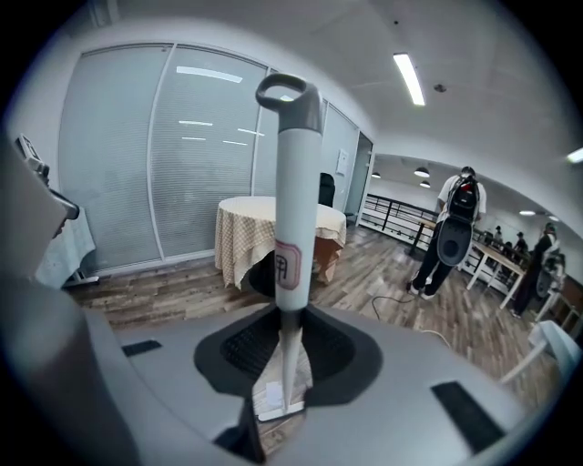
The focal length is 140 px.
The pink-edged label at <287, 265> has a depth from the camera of 3.1 in.
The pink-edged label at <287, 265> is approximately 0.6 in in width.
